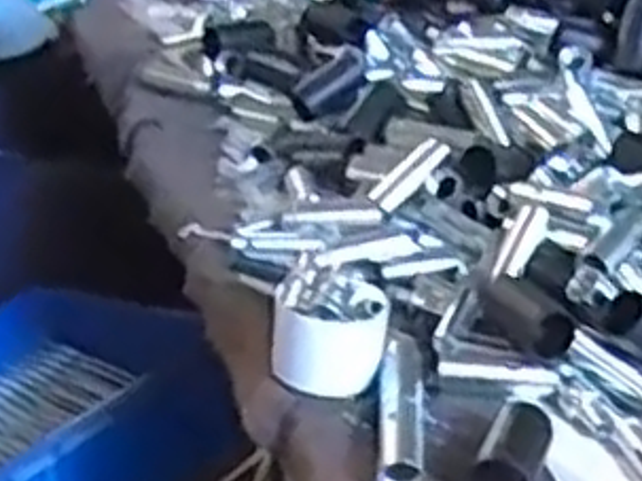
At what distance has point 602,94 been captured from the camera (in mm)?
1022

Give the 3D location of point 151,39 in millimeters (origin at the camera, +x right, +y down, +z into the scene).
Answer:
(-169, -201, 1269)

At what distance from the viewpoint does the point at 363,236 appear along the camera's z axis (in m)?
0.886

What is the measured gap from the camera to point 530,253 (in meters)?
0.831

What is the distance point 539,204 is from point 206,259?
0.766ft

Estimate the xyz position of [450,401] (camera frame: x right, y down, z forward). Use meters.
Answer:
(0.076, 0.095, 0.730)

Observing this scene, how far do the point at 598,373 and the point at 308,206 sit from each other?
27.5 cm

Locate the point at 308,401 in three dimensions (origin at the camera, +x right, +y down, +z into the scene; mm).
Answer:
(-7, 93, 724)

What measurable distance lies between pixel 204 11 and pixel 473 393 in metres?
0.728

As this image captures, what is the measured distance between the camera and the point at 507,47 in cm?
110.6

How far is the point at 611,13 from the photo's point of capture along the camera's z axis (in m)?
1.060

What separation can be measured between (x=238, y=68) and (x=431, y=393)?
487 millimetres

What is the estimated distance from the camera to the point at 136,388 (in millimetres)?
1055

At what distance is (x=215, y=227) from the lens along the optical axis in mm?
925

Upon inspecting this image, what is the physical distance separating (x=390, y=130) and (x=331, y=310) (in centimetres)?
30.6

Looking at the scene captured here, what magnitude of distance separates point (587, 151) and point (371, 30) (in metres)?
0.316

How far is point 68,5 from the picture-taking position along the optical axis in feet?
4.517

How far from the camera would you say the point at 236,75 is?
112.9cm
